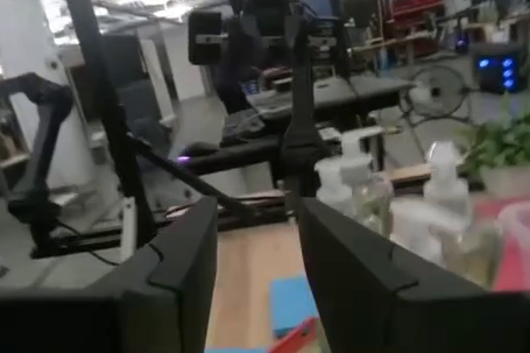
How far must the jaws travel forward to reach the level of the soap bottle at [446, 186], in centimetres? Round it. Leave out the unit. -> 13
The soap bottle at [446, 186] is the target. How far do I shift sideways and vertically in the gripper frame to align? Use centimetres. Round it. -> right: 14 / down: 6
